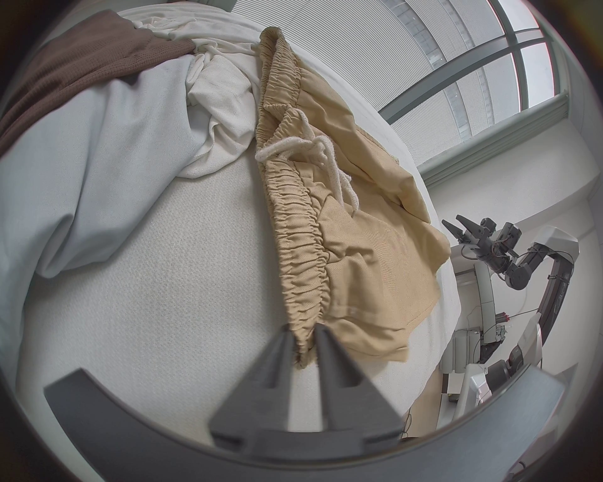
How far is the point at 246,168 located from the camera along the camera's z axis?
11.7 centimetres

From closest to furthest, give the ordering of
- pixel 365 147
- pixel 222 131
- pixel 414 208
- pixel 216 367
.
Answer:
pixel 216 367, pixel 222 131, pixel 365 147, pixel 414 208

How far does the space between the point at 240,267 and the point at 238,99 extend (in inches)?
5.08

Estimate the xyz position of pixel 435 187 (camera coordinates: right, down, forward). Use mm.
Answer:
(1604, -641, 1553)

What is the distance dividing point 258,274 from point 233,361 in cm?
5.2

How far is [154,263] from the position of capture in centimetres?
6.5

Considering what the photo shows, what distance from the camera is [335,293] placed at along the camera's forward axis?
0.093 m

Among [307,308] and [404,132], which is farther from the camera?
[404,132]

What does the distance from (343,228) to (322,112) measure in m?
0.109

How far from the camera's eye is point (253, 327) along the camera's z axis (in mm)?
85

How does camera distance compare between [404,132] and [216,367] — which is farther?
[404,132]

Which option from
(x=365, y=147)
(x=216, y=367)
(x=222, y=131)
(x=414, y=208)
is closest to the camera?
(x=216, y=367)

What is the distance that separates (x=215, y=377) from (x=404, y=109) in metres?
1.625

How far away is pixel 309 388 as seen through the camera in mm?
88

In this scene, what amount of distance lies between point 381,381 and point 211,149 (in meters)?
0.263

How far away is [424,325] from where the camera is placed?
238 millimetres

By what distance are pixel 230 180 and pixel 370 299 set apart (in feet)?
0.417

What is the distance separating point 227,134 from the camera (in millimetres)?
100

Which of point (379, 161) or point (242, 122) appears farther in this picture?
point (379, 161)

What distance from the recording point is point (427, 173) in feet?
4.580

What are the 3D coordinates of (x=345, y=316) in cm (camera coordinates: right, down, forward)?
(2.9, 4.9, 9.7)

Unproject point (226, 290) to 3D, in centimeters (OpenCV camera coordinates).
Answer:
(-4.1, 2.7, 8.4)

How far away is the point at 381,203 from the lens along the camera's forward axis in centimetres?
23.5
